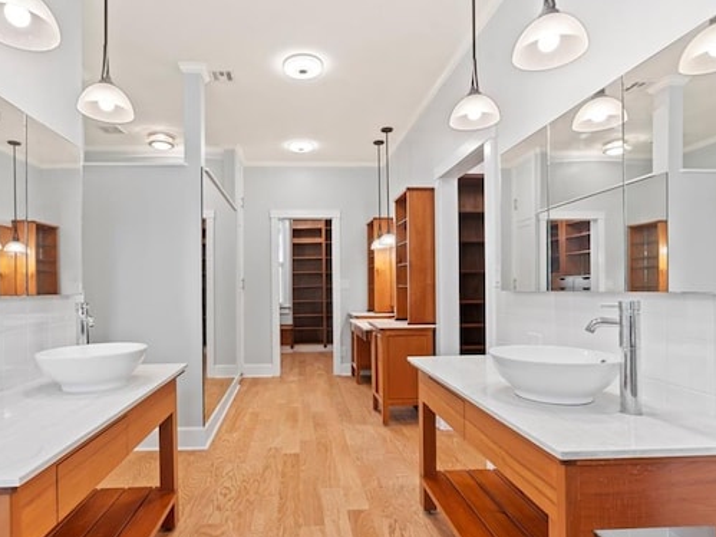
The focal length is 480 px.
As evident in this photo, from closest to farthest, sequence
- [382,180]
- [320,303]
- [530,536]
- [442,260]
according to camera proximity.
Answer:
[530,536] < [442,260] < [382,180] < [320,303]

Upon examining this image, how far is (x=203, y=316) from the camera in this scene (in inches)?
144

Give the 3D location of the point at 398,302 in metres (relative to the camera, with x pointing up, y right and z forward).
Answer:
(-0.34, 0.40, 4.81)

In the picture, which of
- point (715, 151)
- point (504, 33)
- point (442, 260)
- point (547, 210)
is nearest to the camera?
point (715, 151)

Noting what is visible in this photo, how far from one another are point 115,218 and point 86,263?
38cm

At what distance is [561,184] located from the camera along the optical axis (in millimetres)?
2132

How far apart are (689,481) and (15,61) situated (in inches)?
111

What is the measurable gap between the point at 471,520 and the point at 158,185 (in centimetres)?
290

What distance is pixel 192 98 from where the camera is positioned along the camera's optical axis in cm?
361

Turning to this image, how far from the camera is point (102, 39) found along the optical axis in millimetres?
3231

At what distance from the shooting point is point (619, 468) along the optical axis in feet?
3.88

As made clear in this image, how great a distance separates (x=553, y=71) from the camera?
227 cm

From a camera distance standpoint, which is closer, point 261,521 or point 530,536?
point 530,536

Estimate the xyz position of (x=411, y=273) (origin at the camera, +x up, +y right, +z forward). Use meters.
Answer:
(-0.05, 0.46, 4.23)

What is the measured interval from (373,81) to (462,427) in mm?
3010

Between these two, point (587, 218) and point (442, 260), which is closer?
point (587, 218)

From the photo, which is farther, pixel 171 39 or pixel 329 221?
pixel 329 221

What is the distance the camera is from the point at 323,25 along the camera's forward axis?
3.08 m

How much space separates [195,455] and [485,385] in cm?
229

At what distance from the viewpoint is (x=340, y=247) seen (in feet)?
21.0

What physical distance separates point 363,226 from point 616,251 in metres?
4.76

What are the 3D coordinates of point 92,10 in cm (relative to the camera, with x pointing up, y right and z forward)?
(159, -164, 290)

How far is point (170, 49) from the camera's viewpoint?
3357 mm
